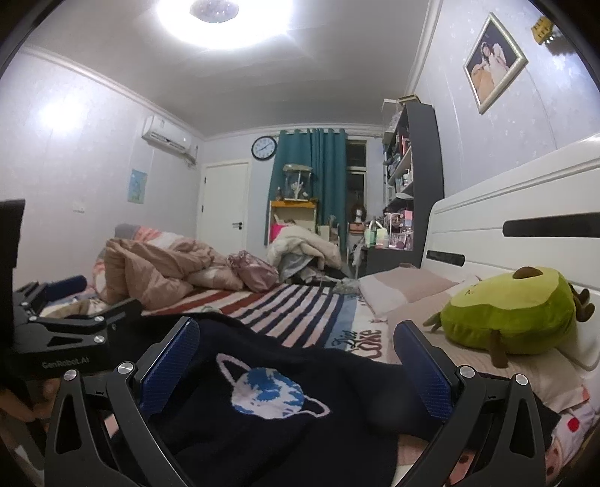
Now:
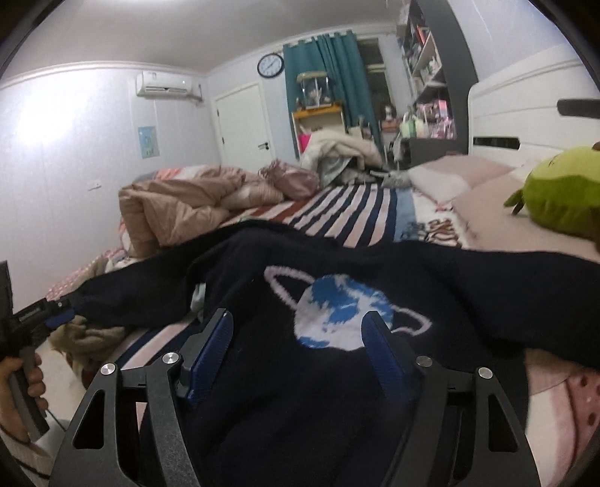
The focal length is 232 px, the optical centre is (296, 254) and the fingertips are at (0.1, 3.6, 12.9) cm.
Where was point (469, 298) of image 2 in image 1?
[362, 397]
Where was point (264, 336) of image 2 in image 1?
[210, 399]
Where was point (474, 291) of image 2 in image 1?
[366, 393]
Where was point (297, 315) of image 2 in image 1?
[234, 390]
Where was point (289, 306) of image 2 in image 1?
[230, 383]
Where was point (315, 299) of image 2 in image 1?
[248, 382]
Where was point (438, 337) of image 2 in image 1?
[332, 420]
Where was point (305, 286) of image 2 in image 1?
[243, 372]
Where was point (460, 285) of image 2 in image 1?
[358, 387]
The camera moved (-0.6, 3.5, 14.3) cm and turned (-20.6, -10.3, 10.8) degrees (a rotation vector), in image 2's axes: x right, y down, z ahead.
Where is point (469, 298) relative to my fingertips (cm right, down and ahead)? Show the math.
Same point in image 1: (362, 397)
Lens distortion: too large to triangulate
Depth by eye ≈ 23.2 cm
Right of the camera ≈ 22.3 cm
Down from the camera ≈ 5.7 cm
Offset = (right, down, depth) - fingertips = (22.3, 5.7, 23.2) - (0.1, 3.6, 12.9) = (22.2, 2.1, 10.3) cm
If I closed now, would that point be between the fingertips? no
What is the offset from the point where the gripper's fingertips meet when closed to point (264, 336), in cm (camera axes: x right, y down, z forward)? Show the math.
Same point in image 1: (210, 399)
Lens distortion: too large to triangulate
Depth by eye ≈ 26.8 cm
Right of the camera ≈ -3.8 cm
Down from the camera ≈ 10.1 cm
Offset = (right, down, depth) - fingertips = (-3.8, 10.1, 26.8) - (0.1, 3.6, 12.9) = (-3.9, 6.5, 13.9) cm
If I closed now, would that point be between the fingertips? no
